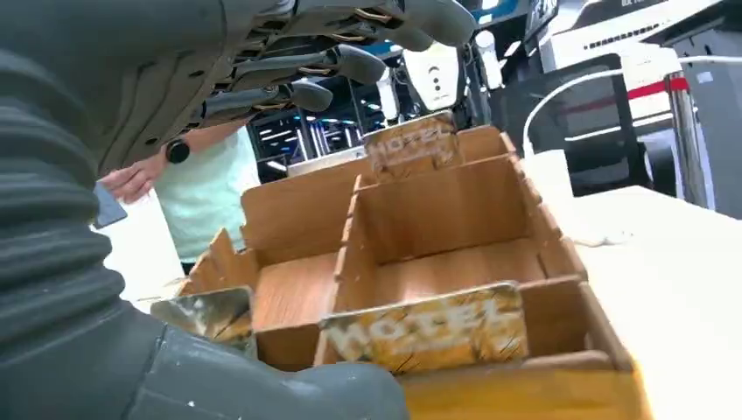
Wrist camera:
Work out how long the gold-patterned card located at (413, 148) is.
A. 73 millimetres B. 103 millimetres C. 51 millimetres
C. 51 millimetres
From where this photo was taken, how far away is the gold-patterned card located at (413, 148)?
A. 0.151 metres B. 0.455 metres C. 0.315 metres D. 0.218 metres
D. 0.218 metres
